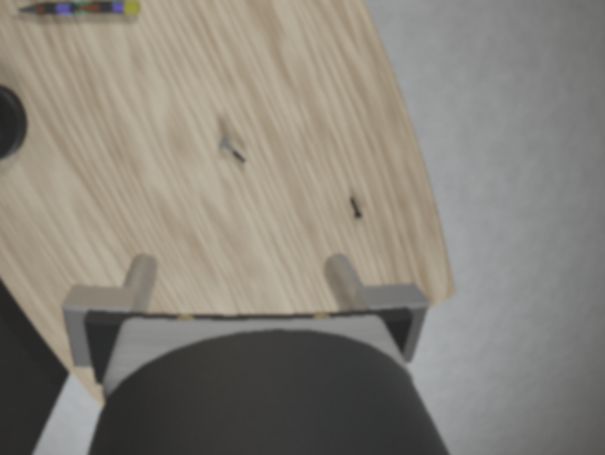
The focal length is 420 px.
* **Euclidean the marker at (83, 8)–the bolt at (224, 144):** 20.4 cm.
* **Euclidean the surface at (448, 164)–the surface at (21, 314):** 121.0 cm.
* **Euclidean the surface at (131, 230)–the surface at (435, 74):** 101.8 cm.
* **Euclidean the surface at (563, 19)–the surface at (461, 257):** 89.3 cm.
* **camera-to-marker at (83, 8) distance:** 33.6 cm.
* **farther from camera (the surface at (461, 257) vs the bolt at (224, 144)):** The surface at (461, 257).
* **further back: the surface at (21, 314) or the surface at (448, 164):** The surface at (448, 164).
